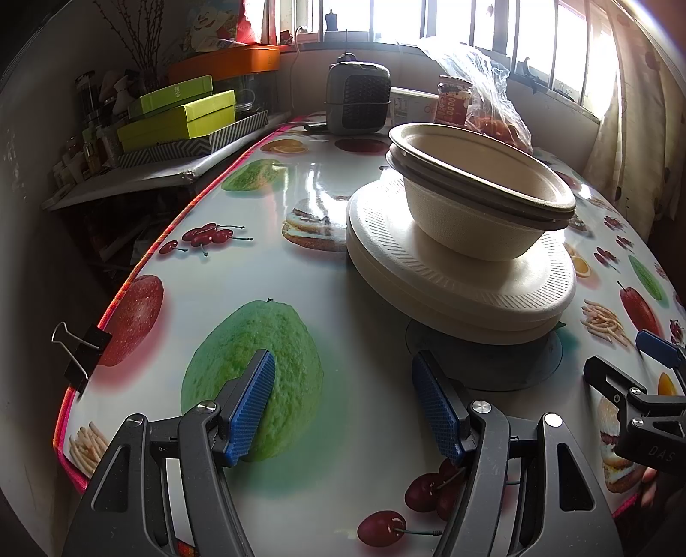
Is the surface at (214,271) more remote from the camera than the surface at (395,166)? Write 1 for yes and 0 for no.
1
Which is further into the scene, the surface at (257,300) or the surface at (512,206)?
the surface at (257,300)
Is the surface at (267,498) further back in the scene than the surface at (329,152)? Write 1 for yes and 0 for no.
0
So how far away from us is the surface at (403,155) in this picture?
121 millimeters
